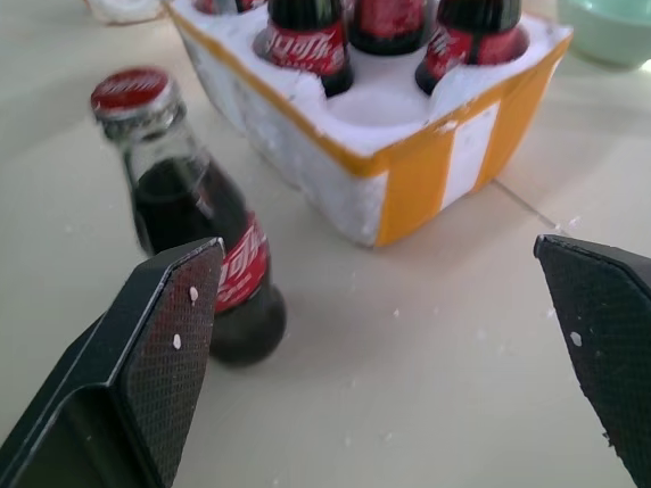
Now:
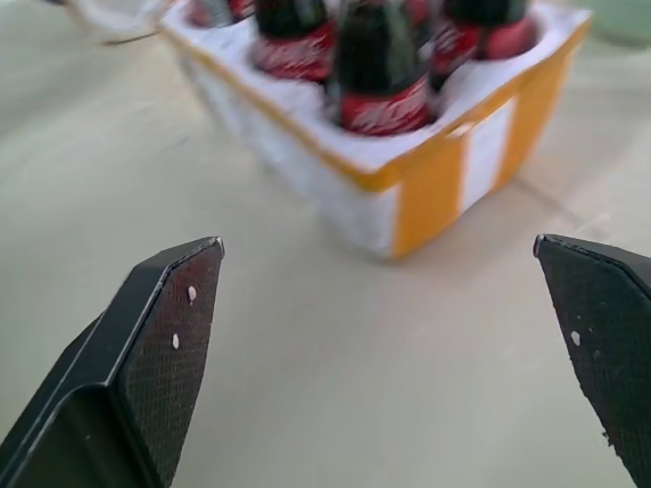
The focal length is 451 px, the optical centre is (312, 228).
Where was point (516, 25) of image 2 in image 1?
[504, 35]
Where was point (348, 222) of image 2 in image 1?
[338, 207]
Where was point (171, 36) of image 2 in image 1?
[177, 21]
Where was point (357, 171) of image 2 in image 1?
[350, 156]
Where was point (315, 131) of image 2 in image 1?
[314, 118]
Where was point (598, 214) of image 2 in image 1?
[569, 218]
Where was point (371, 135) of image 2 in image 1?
[365, 125]
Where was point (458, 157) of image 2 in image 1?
[443, 153]
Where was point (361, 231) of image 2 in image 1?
[349, 216]
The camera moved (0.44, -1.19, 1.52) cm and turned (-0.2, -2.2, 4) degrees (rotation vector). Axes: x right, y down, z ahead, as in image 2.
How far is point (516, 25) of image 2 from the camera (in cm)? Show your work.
Same point in image 1: (504, 35)
Lens distortion: small
Without the rotation = (504, 35) rotated by (0.2, 2.2, -4) degrees = (511, 16)
Disparity in y = 16 - 25 = -9 px, too small to triangulate
Depth by eye: about 23.3 cm
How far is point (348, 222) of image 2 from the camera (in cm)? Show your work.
Same point in image 1: (338, 207)
Lens distortion: small
Without the rotation = (338, 207) rotated by (0.2, 2.2, -4) degrees = (354, 203)
Disparity in y = 203 - 222 = -19 px
Pixels from centre = 203 - 228 = -25 px
Depth = (focal length * move down - pixels from centre * move ahead) / disparity = (451 * (-1.19) - (-25) * 1.52) / (-19) = (-536.69 - (-38)) / (-19) = -498.69 / (-19) = 26.2 cm
